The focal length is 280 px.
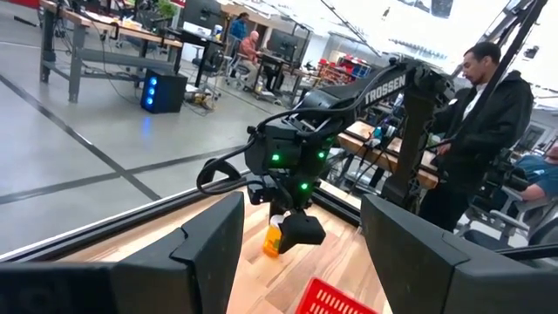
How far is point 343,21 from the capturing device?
15.107 feet

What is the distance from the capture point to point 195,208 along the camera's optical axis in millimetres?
578

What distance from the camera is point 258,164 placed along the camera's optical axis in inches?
15.52

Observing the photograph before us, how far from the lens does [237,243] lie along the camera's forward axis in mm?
93

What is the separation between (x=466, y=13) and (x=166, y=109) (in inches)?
171.49

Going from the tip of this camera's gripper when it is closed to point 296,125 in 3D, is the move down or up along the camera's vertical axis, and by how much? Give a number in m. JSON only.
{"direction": "up", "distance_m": 0.070}

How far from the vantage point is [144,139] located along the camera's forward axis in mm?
2773

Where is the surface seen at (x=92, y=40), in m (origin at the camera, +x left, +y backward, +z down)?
(2.174, -3.234, -1.377)

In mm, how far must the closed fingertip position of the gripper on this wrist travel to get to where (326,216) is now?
658

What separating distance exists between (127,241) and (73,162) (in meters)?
2.051

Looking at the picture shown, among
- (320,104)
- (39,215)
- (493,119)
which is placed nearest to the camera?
(320,104)

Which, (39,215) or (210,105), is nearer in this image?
(39,215)

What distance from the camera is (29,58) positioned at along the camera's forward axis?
3788 mm

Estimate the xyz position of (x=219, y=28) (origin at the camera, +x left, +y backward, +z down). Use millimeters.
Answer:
(911, -4172, -1946)

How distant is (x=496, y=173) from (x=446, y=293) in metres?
1.849

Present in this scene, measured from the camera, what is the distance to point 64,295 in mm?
35

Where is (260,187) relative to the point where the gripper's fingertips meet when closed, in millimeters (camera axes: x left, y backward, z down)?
(42, -327, 23)

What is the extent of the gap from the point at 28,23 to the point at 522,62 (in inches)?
296.85

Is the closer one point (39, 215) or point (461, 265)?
point (461, 265)

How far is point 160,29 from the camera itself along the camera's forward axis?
314.6 centimetres

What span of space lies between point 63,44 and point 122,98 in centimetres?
94.9

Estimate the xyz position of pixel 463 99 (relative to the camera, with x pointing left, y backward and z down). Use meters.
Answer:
(-1.009, -1.547, -0.330)

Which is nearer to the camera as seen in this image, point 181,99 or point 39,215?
point 39,215

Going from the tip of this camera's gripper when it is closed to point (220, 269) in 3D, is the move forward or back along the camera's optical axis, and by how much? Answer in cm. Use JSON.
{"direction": "back", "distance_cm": 3.3}

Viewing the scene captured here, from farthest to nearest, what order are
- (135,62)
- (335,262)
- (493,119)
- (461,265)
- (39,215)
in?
(135,62), (39,215), (493,119), (335,262), (461,265)

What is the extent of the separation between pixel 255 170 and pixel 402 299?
13.12 inches

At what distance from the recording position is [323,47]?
4.802 meters
